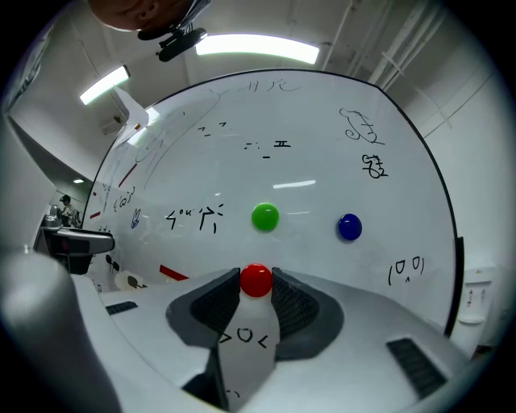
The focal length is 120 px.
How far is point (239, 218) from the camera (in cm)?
13.9
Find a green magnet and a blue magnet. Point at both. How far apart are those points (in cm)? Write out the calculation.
Green magnet: pixel (266, 215), depth ≈ 12.9 cm
Blue magnet: pixel (350, 226), depth ≈ 11.2 cm
Gap in the image plane ≈ 9.1 cm
Depth gap = 12.9 - 11.2 = 1.7 cm
Straight-line distance = √(gap in the image plane² + depth gap²) = √(9.1² + 1.7²) = 9.3 cm
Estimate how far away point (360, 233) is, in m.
0.108
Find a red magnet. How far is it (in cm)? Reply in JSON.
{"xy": [255, 277], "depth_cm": 10.4}
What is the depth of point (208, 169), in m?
0.167
